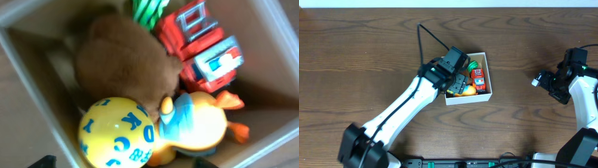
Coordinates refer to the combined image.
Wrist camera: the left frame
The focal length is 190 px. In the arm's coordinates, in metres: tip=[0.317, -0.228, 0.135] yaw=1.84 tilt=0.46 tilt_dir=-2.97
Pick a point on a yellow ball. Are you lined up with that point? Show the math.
Yellow ball: pixel (116, 136)
Where the gripper would land: (117, 144)
Offset right in the image ≈ 0.000 m
Offset up in the image ≈ 0.006 m
Image right, in the arm's axes = (cos(yaw), sin(yaw)) = (cos(1.84), sin(1.84)) = (-0.266, 0.964)
Image up, in the arm's axes = (-sin(yaw), cos(yaw)) = (-0.964, -0.266)
Move = offset right × image right + offset up × image up = 0.000 × (-0.266, 0.964) + 0.006 × (-0.964, -0.266) = (-0.006, -0.002) m
Goal = tip + move = (0.317, -0.228) + (-0.006, -0.002) = (0.311, -0.230) m
Length of the move = √((-0.006)² + (-0.002)²) = 0.006 m
Lined up (within 0.02 m)? 0.006 < 0.02, so yes
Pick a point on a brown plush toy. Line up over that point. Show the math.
Brown plush toy: pixel (125, 64)
Where the gripper would land: (117, 144)
Offset right in the image ≈ 0.006 m
Offset up in the image ≈ 0.060 m
Image right, in the arm's axes = (cos(yaw), sin(yaw)) = (cos(1.84), sin(1.84)) = (-0.266, 0.964)
Image up, in the arm's axes = (-sin(yaw), cos(yaw)) = (-0.964, -0.266)
Move = offset right × image right + offset up × image up = 0.006 × (-0.266, 0.964) + 0.060 × (-0.964, -0.266) = (-0.059, -0.010) m
Goal = tip + move = (0.317, -0.228) + (-0.059, -0.010) = (0.258, -0.238) m
Length of the move = √((-0.059)² + (-0.010)²) = 0.060 m
Lined up before the move (within 0.02 m)? 0.060 ≥ 0.02, so no
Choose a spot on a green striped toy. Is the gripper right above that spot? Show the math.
Green striped toy: pixel (149, 2)
Where the gripper would land: (117, 144)
Offset right in the image ≈ 0.032 m
Offset up in the image ≈ 0.128 m
Image right, in the arm's axes = (cos(yaw), sin(yaw)) = (cos(1.84), sin(1.84)) = (-0.266, 0.964)
Image up, in the arm's axes = (-sin(yaw), cos(yaw)) = (-0.964, -0.266)
Move = offset right × image right + offset up × image up = 0.032 × (-0.266, 0.964) + 0.128 × (-0.964, -0.266) = (-0.132, -0.003) m
Goal = tip + move = (0.317, -0.228) + (-0.132, -0.003) = (0.185, -0.231) m
Length of the move = √((-0.132)² + (-0.003)²) = 0.132 m
Lined up (within 0.02 m)? 0.132 ≥ 0.02, so no
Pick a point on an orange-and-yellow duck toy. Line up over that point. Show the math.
Orange-and-yellow duck toy: pixel (197, 124)
Where the gripper would land: (117, 144)
Offset right in the image ≈ 0.068 m
Offset up in the image ≈ 0.012 m
Image right, in the arm's axes = (cos(yaw), sin(yaw)) = (cos(1.84), sin(1.84)) = (-0.266, 0.964)
Image up, in the arm's axes = (-sin(yaw), cos(yaw)) = (-0.964, -0.266)
Move = offset right × image right + offset up × image up = 0.068 × (-0.266, 0.964) + 0.012 × (-0.964, -0.266) = (-0.030, 0.062) m
Goal = tip + move = (0.317, -0.228) + (-0.030, 0.062) = (0.287, -0.166) m
Length of the move = √((-0.030)² + 0.062²) = 0.069 m
Lined up before the move (within 0.02 m)? 0.069 ≥ 0.02, so no
